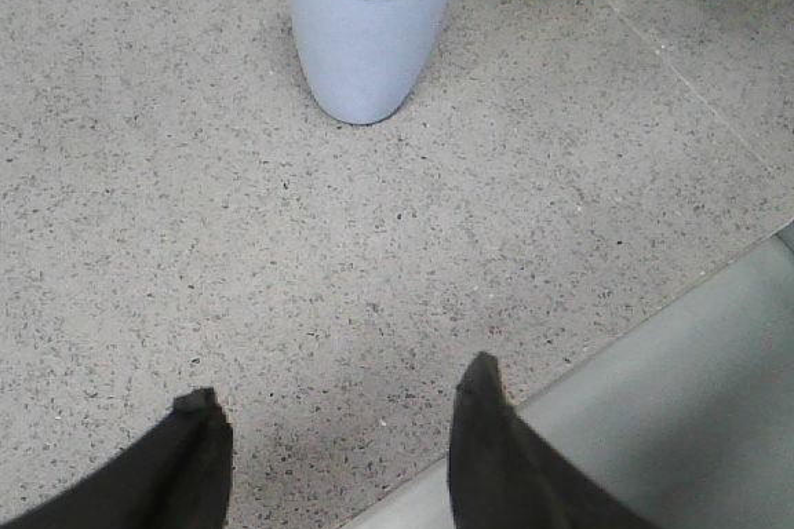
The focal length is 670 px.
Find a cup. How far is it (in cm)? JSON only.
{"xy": [367, 37], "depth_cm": 29.2}
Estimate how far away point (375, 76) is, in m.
0.324
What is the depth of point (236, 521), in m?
0.293
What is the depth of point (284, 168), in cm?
36.0
